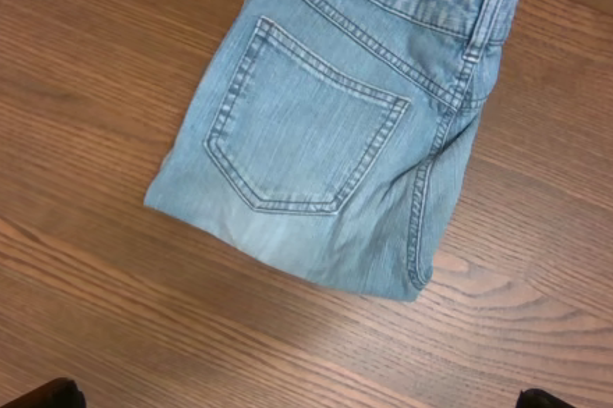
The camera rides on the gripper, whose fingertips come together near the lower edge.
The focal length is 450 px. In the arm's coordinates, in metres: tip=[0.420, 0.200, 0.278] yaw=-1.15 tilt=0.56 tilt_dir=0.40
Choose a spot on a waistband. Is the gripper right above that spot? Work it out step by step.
Waistband: pixel (449, 13)
Where the gripper would land: (295, 319)
Error right in the image ≈ 0.110 m
Error up in the image ≈ 0.228 m
Image right, in the arm's axes = (cos(yaw), sin(yaw)) = (cos(-1.15), sin(-1.15)) = (0.408, -0.913)
Image up, in the arm's axes = (-sin(yaw), cos(yaw)) = (0.913, 0.408)
Move = error right × image right + error up × image up = 0.110 × (0.408, -0.913) + 0.228 × (0.913, 0.408) = (0.253, -0.007) m
Target = tip + move = (0.420, 0.200) + (0.253, -0.007) = (0.673, 0.193) m
Distance to move = √(0.253² + (-0.007)²) = 0.253 m
Lined up (within 0.02 m)? 0.253 ≥ 0.02, so no
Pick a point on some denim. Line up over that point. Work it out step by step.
Denim: pixel (314, 167)
Where the gripper would land: (295, 319)
Error right in the image ≈ 0.013 m
Error up in the image ≈ 0.117 m
Image right, in the arm's axes = (cos(yaw), sin(yaw)) = (cos(-1.15), sin(-1.15)) = (0.408, -0.913)
Image up, in the arm's axes = (-sin(yaw), cos(yaw)) = (0.913, 0.408)
Move = error right × image right + error up × image up = 0.013 × (0.408, -0.913) + 0.117 × (0.913, 0.408) = (0.112, 0.036) m
Target = tip + move = (0.420, 0.200) + (0.112, 0.036) = (0.532, 0.236) m
Distance to move = √(0.112² + 0.036²) = 0.118 m
Lined up already (within 0.02 m)? 0.118 ≥ 0.02, so no
